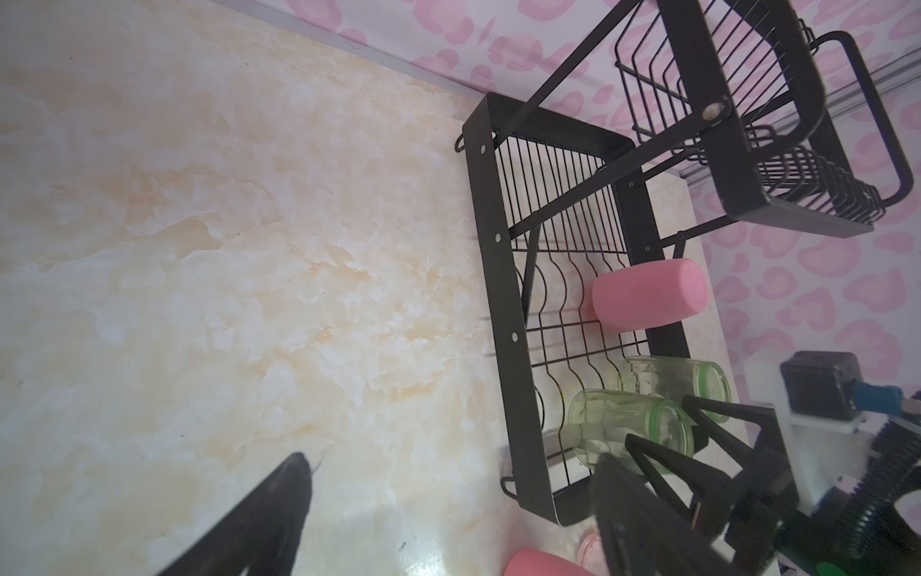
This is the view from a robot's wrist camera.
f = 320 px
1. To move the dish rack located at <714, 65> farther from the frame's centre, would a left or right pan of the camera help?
left
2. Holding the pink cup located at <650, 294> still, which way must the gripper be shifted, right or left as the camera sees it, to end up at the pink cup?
right
